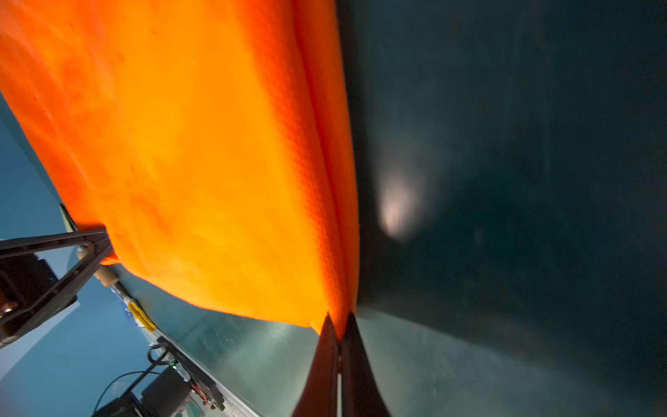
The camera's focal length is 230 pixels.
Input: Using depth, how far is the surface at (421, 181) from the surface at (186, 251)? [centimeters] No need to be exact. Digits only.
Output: 12
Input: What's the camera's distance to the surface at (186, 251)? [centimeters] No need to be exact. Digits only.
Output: 12
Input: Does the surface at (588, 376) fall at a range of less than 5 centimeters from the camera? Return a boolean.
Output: False
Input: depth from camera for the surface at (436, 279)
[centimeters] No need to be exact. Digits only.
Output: 8
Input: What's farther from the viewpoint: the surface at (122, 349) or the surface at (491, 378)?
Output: surface at (122, 349)
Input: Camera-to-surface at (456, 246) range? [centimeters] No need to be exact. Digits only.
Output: 7
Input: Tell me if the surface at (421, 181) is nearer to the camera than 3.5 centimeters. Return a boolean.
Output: False
